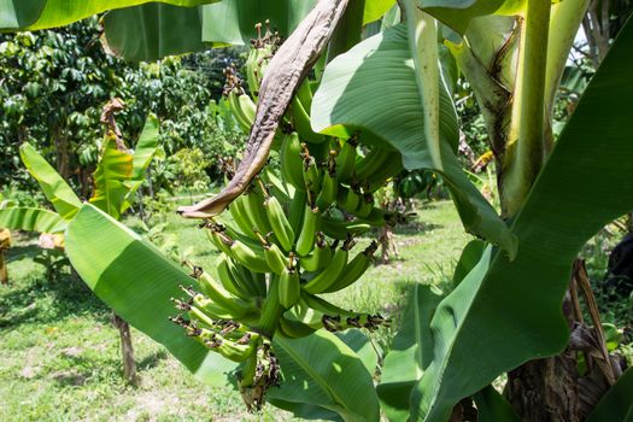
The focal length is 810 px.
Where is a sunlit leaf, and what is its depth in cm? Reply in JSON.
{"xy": [139, 286], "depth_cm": 225.4}
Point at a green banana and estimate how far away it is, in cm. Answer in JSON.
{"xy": [221, 297], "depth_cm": 188.1}
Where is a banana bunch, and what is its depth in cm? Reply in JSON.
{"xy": [285, 239], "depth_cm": 179.2}
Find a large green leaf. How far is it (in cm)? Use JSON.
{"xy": [400, 119], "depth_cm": 153.3}
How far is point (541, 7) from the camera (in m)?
1.621
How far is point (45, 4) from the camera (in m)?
2.102
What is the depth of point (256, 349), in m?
1.823
